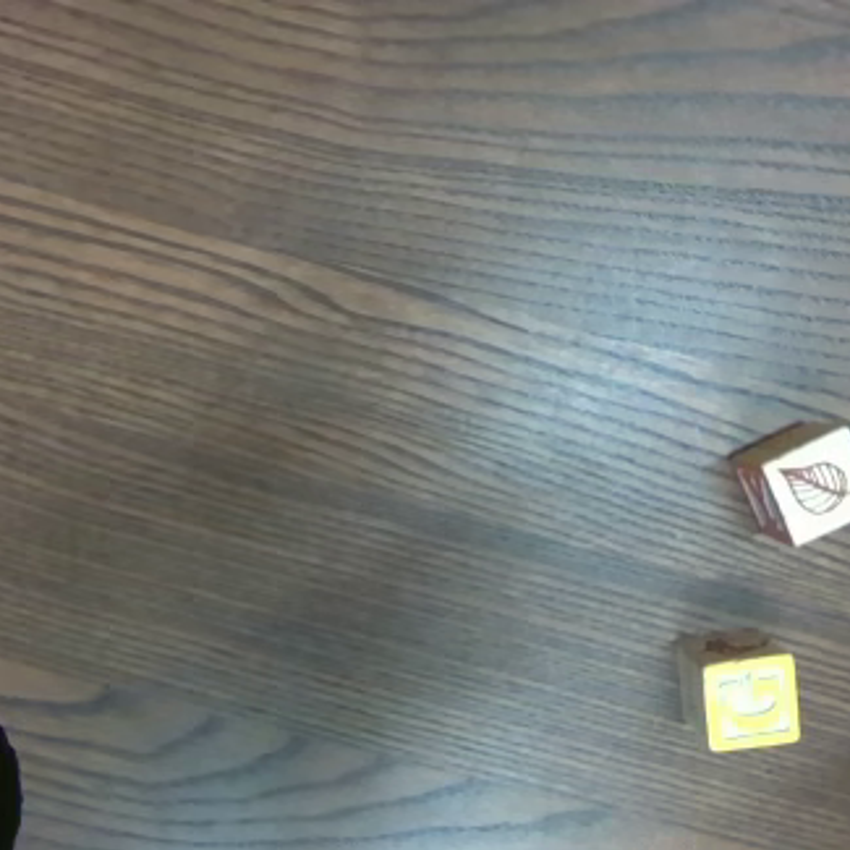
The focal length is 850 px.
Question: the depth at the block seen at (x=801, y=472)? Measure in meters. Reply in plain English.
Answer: From the lens, the block seen at (x=801, y=472) is about 0.268 meters away.

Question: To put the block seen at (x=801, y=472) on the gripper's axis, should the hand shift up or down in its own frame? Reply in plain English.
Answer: To aim directly at the block seen at (x=801, y=472), the end effector must shift, in its own frame, down.

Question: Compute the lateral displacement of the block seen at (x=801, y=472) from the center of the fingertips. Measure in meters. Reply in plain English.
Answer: The lateral offset of the block seen at (x=801, y=472) from the gripper fingertips is 0.112 meters right.

